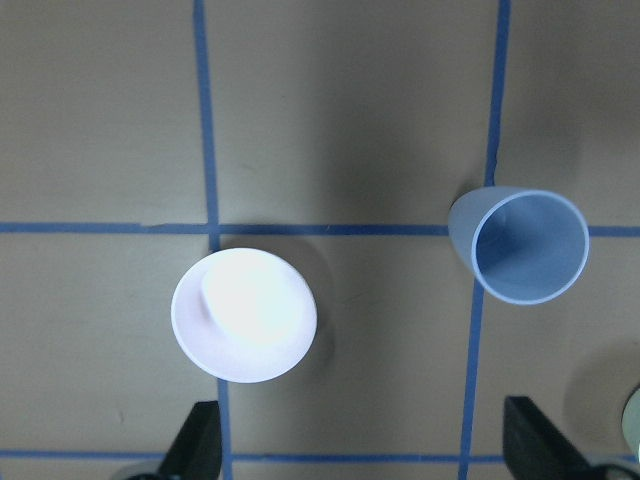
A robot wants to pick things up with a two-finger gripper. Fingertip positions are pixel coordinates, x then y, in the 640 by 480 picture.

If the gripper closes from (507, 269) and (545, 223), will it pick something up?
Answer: No

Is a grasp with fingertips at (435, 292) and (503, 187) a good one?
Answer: No

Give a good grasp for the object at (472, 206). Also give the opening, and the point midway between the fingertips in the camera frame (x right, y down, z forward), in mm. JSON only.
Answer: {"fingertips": [[479, 292], [553, 184]], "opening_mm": 90, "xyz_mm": [136, -1, 328]}

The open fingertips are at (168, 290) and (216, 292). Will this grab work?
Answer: Yes

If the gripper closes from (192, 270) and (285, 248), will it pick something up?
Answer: No

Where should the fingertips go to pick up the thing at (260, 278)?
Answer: [[214, 379], [228, 320]]

